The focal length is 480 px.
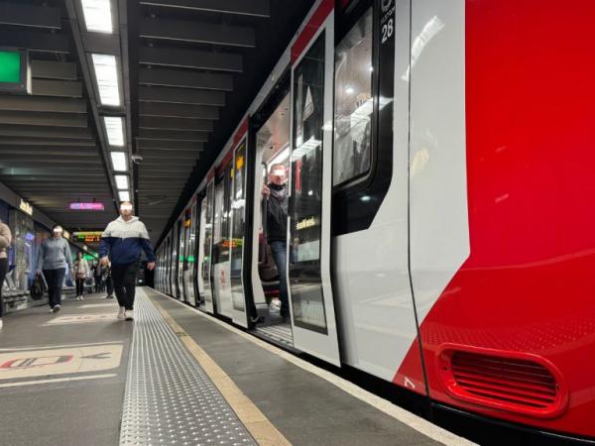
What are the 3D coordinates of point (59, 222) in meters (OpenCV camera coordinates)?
(-11.89, -0.02, 24.50)

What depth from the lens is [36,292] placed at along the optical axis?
38.1 ft

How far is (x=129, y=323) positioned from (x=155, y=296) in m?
9.03

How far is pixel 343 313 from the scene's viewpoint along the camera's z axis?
2638 millimetres

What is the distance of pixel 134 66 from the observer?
6.26 metres

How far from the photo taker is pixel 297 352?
12.3ft

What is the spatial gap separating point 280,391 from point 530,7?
6.40ft

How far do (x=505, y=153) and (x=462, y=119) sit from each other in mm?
241

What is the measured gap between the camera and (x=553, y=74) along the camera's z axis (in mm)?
1558

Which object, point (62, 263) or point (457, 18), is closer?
point (457, 18)

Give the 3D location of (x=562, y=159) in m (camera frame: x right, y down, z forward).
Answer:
(0.84, -0.20, 1.50)

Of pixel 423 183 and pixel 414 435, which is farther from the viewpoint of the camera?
pixel 423 183

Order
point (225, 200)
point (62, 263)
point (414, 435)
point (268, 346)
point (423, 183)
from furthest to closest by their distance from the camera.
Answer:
point (62, 263)
point (225, 200)
point (268, 346)
point (423, 183)
point (414, 435)

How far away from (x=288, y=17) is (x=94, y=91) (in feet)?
12.6

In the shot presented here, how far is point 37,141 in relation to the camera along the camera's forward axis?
10030mm

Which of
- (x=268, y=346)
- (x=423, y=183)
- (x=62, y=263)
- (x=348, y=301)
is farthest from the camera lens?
(x=62, y=263)

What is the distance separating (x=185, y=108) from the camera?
25.3ft

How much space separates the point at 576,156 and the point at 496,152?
10.8 inches

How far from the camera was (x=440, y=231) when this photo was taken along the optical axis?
1.87 m

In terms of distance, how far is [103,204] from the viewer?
59.3ft

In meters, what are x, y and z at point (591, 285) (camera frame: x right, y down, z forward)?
(0.87, 0.19, 1.40)

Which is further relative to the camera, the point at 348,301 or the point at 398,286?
the point at 348,301

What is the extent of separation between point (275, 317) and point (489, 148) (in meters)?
4.77
